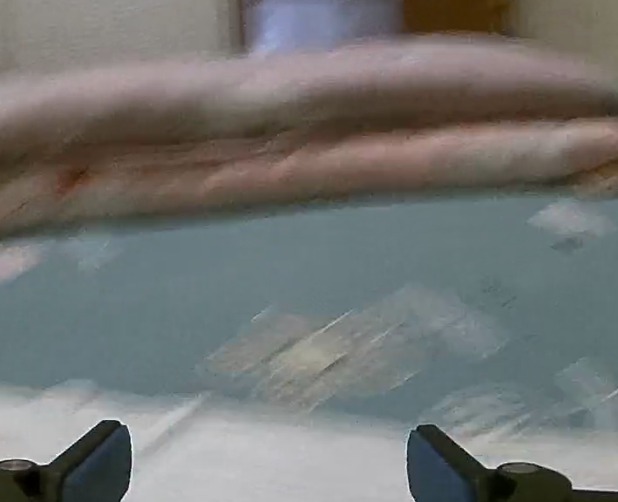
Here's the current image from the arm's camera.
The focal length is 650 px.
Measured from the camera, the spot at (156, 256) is 786 mm away.
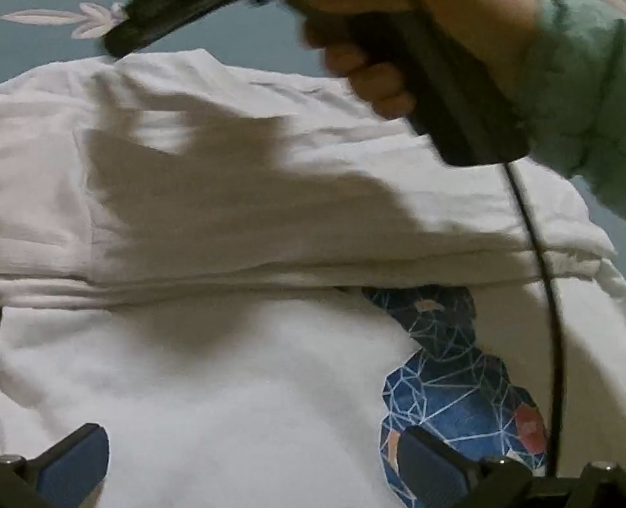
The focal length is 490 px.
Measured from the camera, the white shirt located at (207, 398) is 174 mm away.
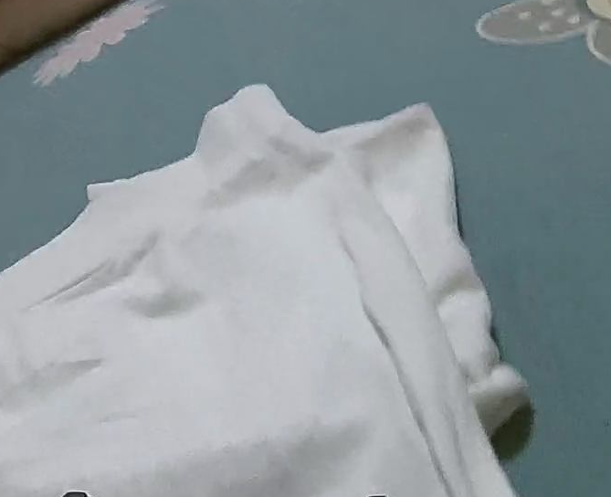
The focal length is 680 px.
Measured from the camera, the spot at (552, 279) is 214 mm away.
